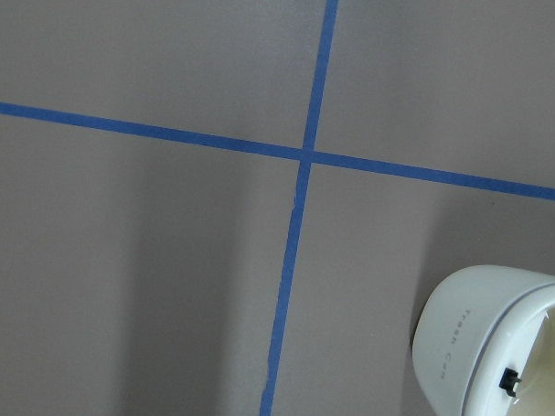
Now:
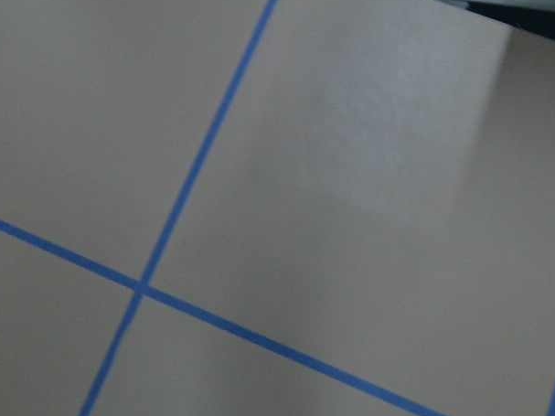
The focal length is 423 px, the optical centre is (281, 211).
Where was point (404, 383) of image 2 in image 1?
[159, 114]
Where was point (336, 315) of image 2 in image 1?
[73, 62]
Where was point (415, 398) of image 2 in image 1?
[173, 126]
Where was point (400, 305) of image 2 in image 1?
[139, 34]
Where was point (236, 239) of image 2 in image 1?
out of view
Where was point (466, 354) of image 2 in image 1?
[218, 67]
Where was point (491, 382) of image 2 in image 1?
[249, 90]
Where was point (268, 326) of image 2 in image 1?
[3, 92]
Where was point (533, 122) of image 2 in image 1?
out of view
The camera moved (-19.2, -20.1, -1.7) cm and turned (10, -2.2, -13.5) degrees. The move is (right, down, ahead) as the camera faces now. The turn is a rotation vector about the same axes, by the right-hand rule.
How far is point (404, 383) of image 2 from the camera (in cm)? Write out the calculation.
Match in image 1: (159, 114)
Lens distortion: small
Without the rotation = (159, 114) rotated by (-10, 2.2, 13.5) degrees = (196, 167)
Parallax in y = 167 - 383 = -216 px
Pixels from centre = 167 - 211 = -44 px
Depth = (focal length * move down - pixels from centre * move ahead) / parallax = (423 * (-20.1) - (-44) * (-1.7)) / (-216) = (-8502.3 - 74.8) / (-216) = -8577.1 / (-216) = 39.7 cm
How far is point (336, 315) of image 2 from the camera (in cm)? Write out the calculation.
Match in image 1: (73, 62)
Lens distortion: small
Without the rotation = (73, 62) rotated by (-10, 2.2, 13.5) degrees = (132, 103)
Parallax in y = 103 - 315 = -212 px
Pixels from centre = 103 - 211 = -108 px
Depth = (focal length * move down - pixels from centre * move ahead) / parallax = (423 * (-20.1) - (-108) * (-1.7)) / (-212) = (-8502.3 - 183.6) / (-212) = -8685.9 / (-212) = 41.0 cm
